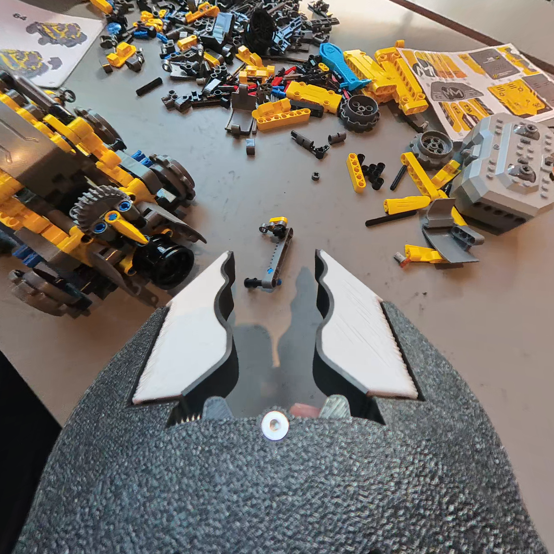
the sticker sheet at pixel (486, 81) vs the grey battery box at pixel (506, 177) nearer: The grey battery box.
the point at (198, 17) z-depth: 28.1 centimeters.
distance from camera to the point at (516, 80): 27.5 centimeters.
the point at (426, 262)/the point at (397, 545) farther from lens: The point at (426, 262).
the point at (459, 168) range from camera: 22.2 centimeters.
distance from camera to the point at (105, 477): 4.4 centimeters.
the sticker sheet at pixel (486, 81) / the point at (516, 80) distance: 3.9 centimeters.
the point at (423, 153) camera distance: 21.6 centimeters.
